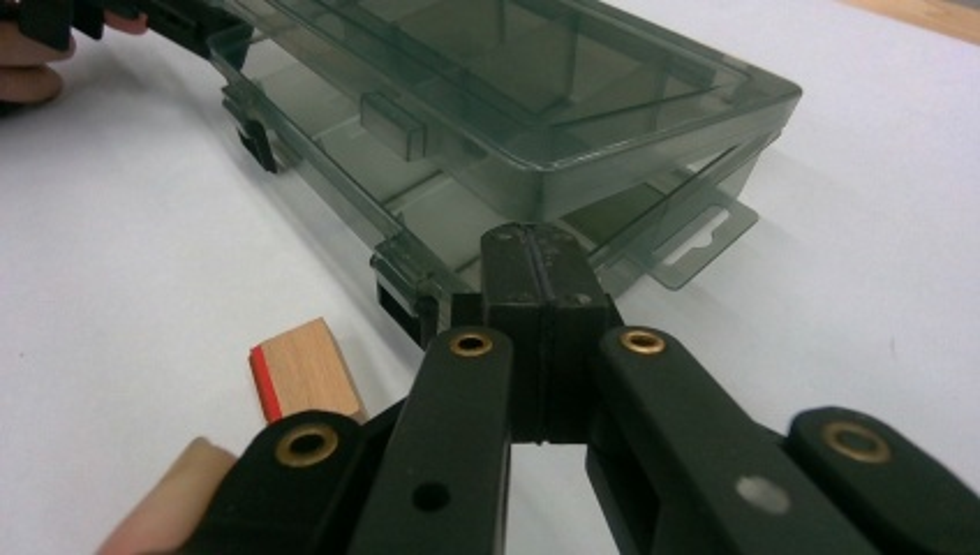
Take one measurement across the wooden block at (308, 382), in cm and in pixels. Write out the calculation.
Physical span ≈ 2.4 cm
Endpoints: (262, 401), (345, 368)
Span in the image = √((345 − 262)² + (401 − 368)²) = 89 px
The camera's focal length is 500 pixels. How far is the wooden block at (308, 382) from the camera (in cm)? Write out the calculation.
Distance from the camera = focal length × physical span ÷ span in the image = 500 × 2.4 ÷ 89 = 13.5 cm
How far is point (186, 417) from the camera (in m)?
0.15
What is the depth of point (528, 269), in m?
0.09
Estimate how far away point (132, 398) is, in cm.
15.6
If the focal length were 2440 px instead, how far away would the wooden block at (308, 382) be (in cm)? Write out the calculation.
Distance from the camera = focal length × physical span ÷ span in the image = 2440 × 2.4 ÷ 89 = 65.8 cm
